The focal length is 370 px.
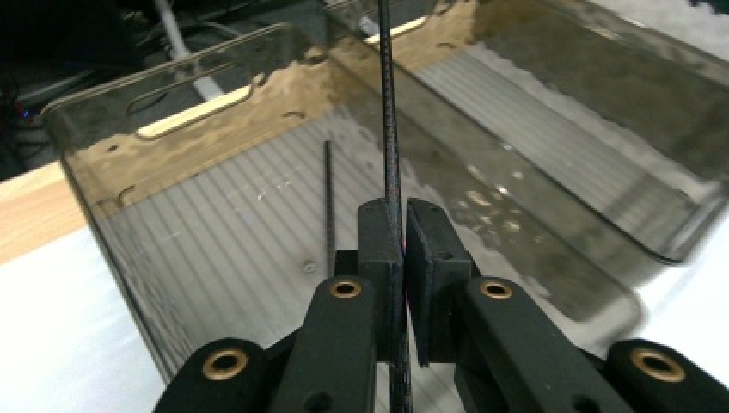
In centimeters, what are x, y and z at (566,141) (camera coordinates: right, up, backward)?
(16.4, 5.2, -30.3)

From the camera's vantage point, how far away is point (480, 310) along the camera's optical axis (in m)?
0.066

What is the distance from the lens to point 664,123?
0.893 ft

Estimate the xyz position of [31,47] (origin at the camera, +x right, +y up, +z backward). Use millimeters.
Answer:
(-1139, 544, -1270)

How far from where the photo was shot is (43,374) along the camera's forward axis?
0.190 meters

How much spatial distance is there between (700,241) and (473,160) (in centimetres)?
10.8

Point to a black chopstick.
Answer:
(391, 121)

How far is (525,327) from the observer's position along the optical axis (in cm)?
6.1

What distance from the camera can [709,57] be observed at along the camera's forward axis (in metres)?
0.247

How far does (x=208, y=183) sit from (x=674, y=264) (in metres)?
0.265

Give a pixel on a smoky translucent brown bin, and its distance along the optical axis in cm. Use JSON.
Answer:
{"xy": [260, 233], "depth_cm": 24.1}

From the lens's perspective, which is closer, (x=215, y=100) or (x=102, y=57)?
(x=215, y=100)

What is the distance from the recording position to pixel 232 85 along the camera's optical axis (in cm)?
25.4

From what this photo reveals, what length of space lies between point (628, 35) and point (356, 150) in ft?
0.708

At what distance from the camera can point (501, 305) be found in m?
0.067

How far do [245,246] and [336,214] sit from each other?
0.203 feet

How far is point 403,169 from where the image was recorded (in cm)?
23.4

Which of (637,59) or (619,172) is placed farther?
(619,172)
